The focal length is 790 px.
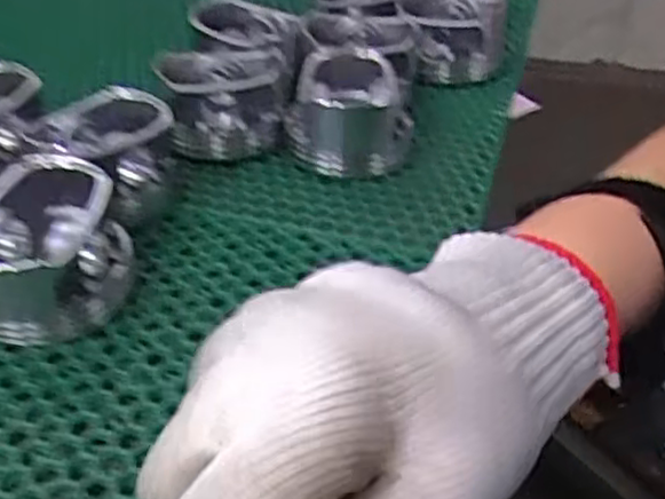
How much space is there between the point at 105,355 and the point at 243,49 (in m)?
0.238

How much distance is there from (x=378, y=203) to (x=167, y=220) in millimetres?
116

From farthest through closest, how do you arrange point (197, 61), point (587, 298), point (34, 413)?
point (197, 61)
point (34, 413)
point (587, 298)

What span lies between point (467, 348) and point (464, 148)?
0.334 metres

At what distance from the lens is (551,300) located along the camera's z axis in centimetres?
21.2

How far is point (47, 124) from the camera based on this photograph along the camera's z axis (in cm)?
41.0

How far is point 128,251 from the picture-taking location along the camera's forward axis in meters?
0.376

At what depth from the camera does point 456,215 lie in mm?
436

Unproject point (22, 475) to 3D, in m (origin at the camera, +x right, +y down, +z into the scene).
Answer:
(-0.115, 0.084, 0.298)

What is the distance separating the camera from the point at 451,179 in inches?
18.28

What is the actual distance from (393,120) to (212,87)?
108 millimetres

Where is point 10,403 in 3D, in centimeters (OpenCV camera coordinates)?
(-13.0, 6.2, 32.4)

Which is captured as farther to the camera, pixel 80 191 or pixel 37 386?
pixel 80 191

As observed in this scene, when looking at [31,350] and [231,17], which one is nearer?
[31,350]

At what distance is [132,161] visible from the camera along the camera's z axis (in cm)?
40.9

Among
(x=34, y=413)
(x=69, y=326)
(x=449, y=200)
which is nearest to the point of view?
(x=34, y=413)

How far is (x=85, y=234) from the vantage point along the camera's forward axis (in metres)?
0.350

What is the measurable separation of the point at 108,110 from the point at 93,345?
14.6 centimetres

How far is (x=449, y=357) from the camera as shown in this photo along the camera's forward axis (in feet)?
0.581

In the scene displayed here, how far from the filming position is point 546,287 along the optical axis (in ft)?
0.706

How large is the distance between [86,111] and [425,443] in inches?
12.86

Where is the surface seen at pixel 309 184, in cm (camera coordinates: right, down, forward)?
(-1.3, -3.7, 45.7)

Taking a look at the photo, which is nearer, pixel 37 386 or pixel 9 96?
pixel 37 386
